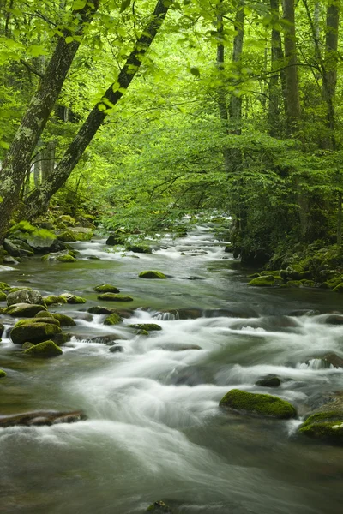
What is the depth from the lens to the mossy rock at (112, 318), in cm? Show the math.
Opposite edges: (103, 322), (121, 317)
Physical size across the view ≈ 37.3 cm
Size in the image = √((121 − 103)² + (322 − 317)²) = 19 px
Focal length ≈ 460 px
Depth = focal length × physical size / size in the image = 460 × 37.3 / 19 = 903.1 cm
